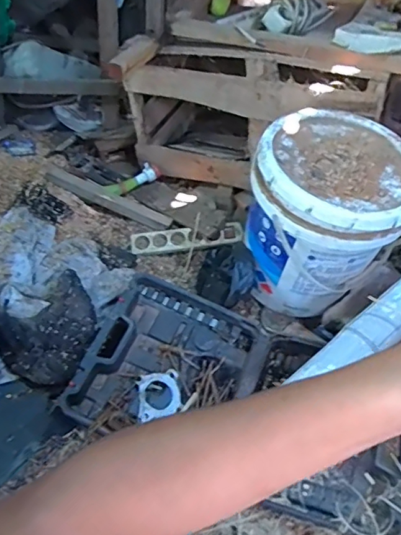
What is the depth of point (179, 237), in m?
1.183
